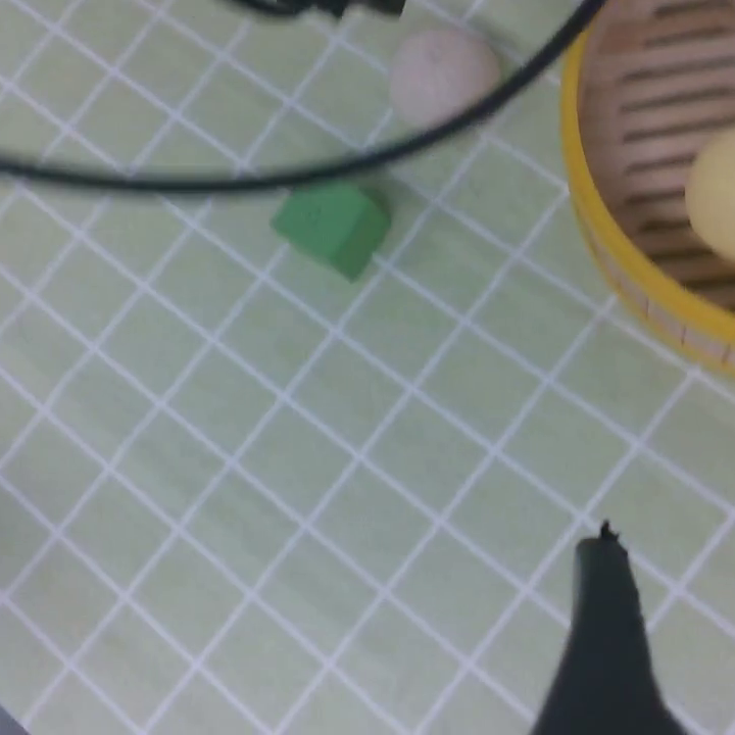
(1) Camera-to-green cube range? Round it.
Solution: 16 in.
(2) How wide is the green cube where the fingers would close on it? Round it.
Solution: 2 in.
